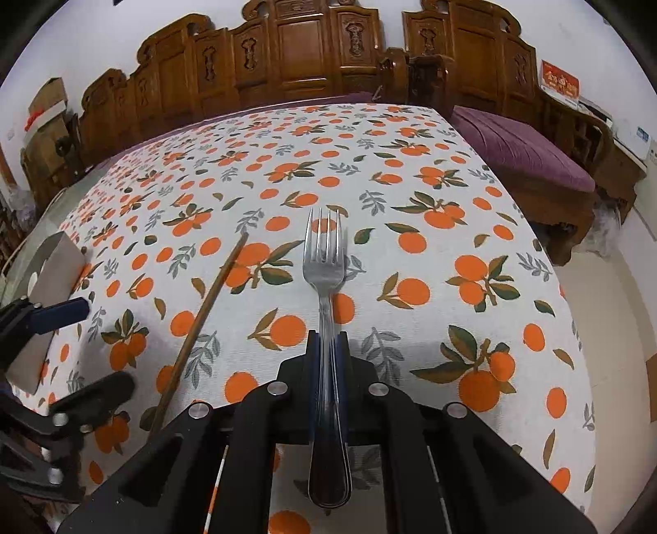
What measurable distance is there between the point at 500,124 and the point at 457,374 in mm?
977

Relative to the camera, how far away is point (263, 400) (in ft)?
0.24

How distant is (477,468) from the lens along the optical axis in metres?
0.04

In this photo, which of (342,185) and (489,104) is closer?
(342,185)

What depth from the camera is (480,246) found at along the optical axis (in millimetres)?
173

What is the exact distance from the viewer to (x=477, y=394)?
110 mm

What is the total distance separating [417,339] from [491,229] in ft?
0.43

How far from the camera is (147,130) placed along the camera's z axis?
1.01 meters

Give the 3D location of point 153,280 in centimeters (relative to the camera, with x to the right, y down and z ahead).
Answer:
(-15.1, 0.3, 18.3)

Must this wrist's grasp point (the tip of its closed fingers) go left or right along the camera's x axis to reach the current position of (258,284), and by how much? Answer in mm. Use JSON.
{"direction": "left", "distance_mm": 48}

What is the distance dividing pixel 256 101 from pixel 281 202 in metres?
1.06

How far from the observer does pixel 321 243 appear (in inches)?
7.10

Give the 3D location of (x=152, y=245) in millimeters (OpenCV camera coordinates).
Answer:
(-178, -33, 213)

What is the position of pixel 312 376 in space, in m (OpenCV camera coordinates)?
(-0.005, 0.036, 0.087)

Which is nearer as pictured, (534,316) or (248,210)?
(534,316)

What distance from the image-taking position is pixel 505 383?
0.11m

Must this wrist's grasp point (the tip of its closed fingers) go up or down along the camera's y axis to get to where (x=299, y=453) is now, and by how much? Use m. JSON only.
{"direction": "down", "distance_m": 0.050}

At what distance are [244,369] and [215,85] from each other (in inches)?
52.10

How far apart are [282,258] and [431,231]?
0.385ft

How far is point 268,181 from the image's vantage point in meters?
0.25

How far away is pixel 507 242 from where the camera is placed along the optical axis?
17.4 cm

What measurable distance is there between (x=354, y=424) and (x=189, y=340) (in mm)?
126

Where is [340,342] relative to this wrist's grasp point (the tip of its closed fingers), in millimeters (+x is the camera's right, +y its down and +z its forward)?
(5, -7, -18)

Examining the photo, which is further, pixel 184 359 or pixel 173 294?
pixel 173 294

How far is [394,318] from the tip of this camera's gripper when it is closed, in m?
0.04

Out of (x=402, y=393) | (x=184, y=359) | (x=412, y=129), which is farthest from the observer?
(x=412, y=129)

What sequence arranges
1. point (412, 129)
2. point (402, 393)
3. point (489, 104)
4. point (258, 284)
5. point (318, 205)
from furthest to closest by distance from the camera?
1. point (489, 104)
2. point (412, 129)
3. point (318, 205)
4. point (258, 284)
5. point (402, 393)
